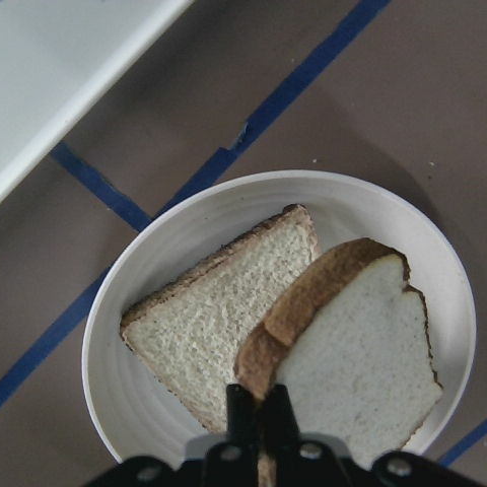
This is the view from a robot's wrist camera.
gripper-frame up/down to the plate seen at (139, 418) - Down: 1.8 in.
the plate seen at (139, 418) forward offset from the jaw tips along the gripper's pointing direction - 3.4 in.
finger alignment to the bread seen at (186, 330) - Left: 1.1 in, then up: 0.3 in.
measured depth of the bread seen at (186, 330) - 9.0 in.
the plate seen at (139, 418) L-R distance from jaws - Left: 2.2 in.
